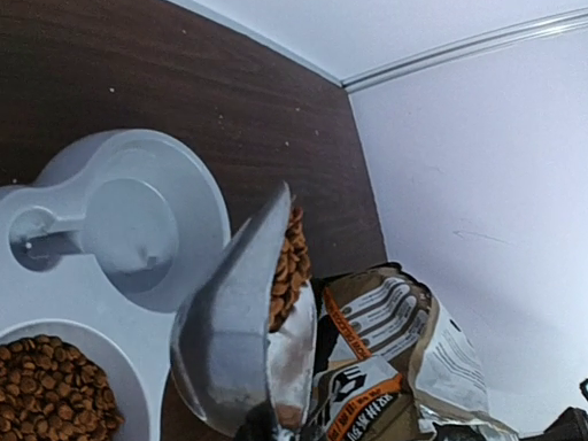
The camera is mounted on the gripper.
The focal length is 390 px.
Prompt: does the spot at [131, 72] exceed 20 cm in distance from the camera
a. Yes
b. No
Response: a

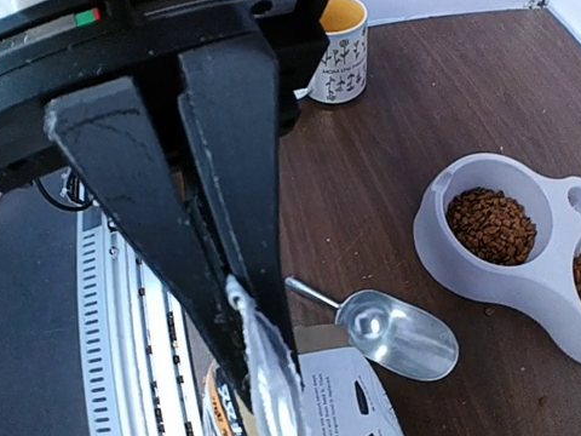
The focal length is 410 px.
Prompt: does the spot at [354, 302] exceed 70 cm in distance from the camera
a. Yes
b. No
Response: b

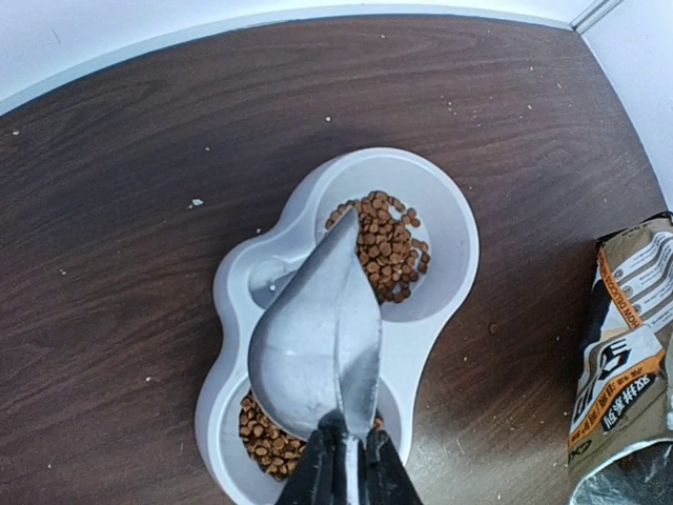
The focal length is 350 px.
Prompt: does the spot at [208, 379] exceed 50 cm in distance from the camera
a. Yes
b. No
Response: b

